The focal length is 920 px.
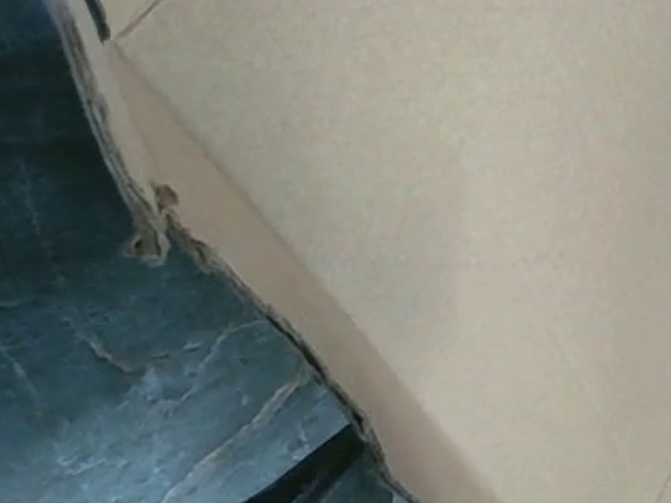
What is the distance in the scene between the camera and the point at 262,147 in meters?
0.163

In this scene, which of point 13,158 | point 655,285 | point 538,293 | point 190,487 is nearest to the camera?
point 13,158

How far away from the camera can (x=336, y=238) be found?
178 millimetres

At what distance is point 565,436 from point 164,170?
0.509 ft

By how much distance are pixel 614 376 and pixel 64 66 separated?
0.189 meters

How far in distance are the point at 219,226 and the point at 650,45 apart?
14.3cm

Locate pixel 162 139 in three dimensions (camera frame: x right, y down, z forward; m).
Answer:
(-0.025, -0.016, 0.148)

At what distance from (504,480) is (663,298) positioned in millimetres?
88

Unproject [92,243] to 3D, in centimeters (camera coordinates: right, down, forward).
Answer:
(-3.4, -0.1, 14.5)

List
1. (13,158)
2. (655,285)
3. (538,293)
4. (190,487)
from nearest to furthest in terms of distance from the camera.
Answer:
1. (13,158)
2. (190,487)
3. (538,293)
4. (655,285)

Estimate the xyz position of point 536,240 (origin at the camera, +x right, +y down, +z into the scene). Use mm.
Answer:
(49, -3, 224)

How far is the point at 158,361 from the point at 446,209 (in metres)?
0.071

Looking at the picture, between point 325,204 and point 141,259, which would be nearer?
point 141,259

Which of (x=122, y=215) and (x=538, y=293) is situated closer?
(x=122, y=215)

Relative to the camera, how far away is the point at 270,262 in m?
0.165

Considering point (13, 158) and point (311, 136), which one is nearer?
point (13, 158)

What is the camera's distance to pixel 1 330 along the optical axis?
13.9 centimetres

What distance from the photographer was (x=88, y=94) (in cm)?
14.0

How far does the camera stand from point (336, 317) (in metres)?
0.180

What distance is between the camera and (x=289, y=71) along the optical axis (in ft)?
0.535

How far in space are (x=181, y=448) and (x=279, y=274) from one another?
0.111 feet

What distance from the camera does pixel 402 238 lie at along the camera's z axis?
191 millimetres

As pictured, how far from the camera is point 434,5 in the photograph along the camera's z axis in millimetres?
183
